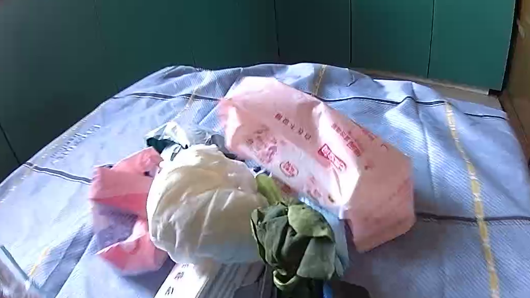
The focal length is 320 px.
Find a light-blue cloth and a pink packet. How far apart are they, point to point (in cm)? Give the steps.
Light-blue cloth: pixel (428, 277), depth: about 17.0 cm
Pink packet: pixel (307, 145), depth: about 18.2 cm
Difference in the image plane: about 10.5 cm
Depth difference = 18.2 - 17.0 = 1.2 cm
Straight-line distance = sqrt(difference in the image plane^2 + depth difference^2) = sqrt(10.5^2 + 1.2^2) = 10.6 cm
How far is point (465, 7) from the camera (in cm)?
122.0
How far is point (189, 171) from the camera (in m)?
0.140
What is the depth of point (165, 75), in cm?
43.1
